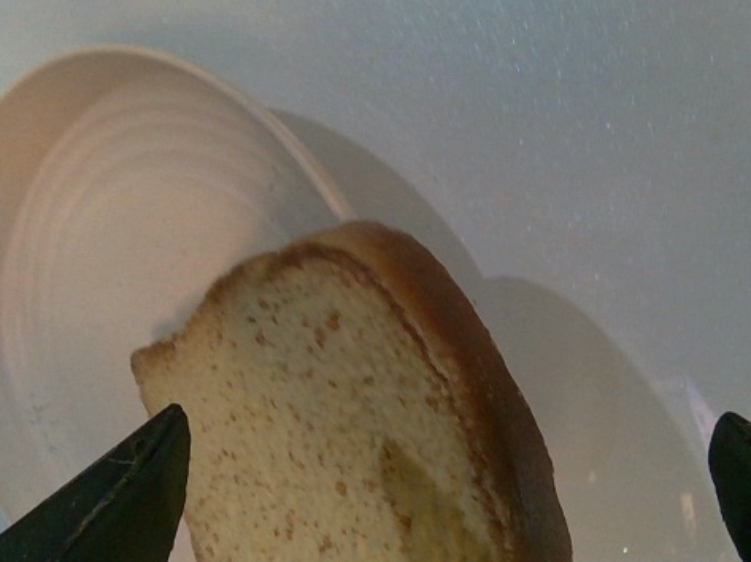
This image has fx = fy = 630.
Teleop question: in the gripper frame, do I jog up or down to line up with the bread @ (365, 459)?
down
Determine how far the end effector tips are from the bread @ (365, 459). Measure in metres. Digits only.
0.040
